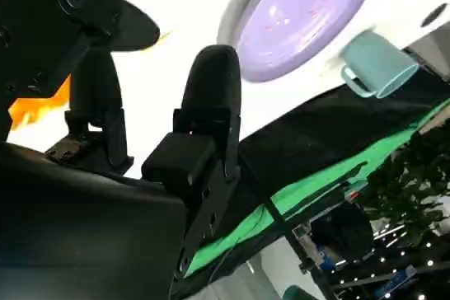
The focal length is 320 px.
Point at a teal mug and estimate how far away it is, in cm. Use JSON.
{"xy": [374, 63], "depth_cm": 51.4}
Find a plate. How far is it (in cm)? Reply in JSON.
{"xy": [304, 1], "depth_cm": 36.9}
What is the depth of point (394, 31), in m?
0.600
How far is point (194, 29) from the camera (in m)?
0.308
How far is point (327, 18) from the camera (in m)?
0.415
